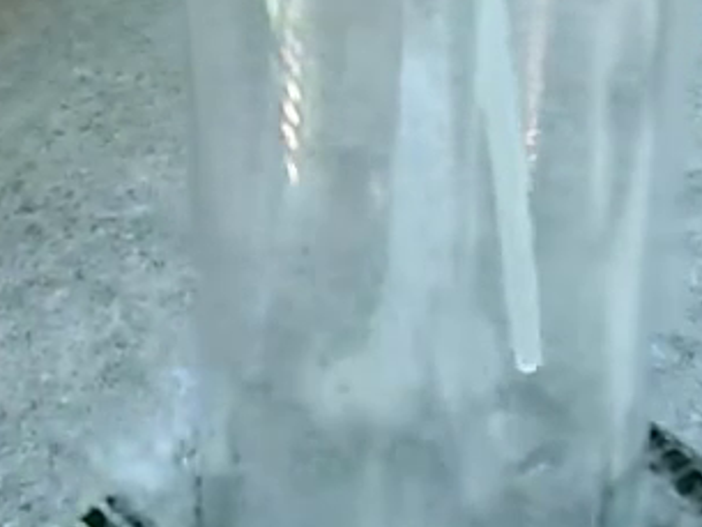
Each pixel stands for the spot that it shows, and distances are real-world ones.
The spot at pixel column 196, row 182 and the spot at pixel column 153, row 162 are 3 cm apart.
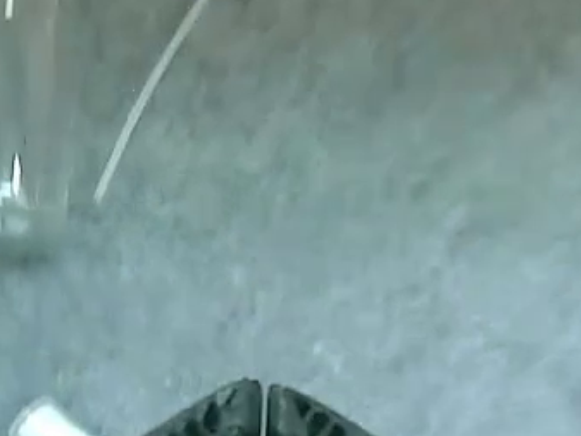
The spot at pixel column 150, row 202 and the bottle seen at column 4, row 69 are 8 cm apart.
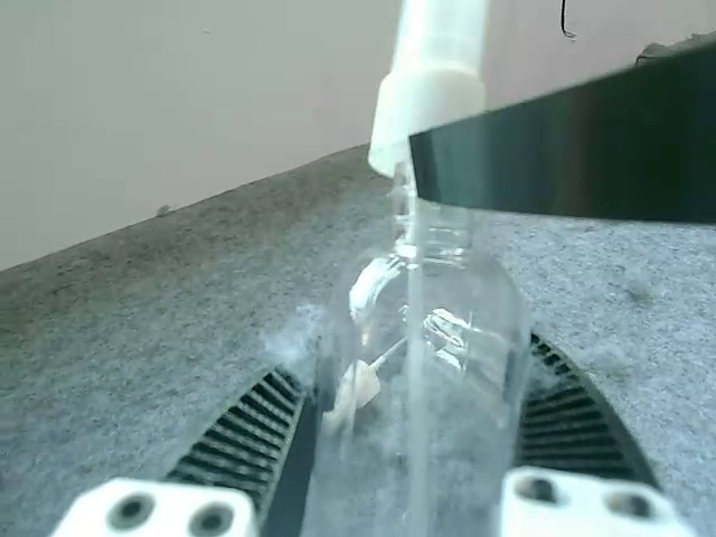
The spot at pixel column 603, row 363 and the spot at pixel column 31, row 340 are 37 cm apart.
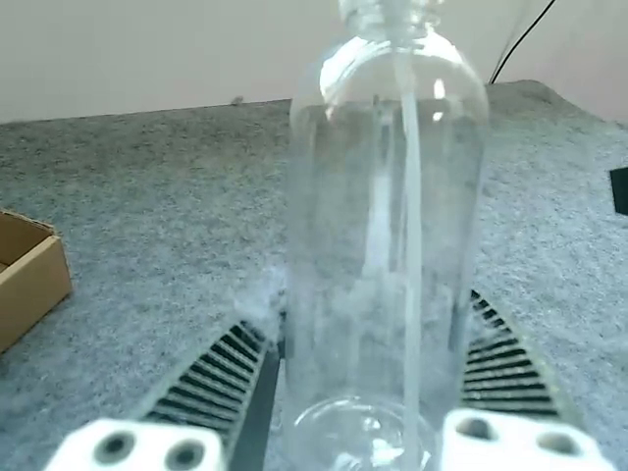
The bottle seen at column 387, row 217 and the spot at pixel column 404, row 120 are 2 cm apart.
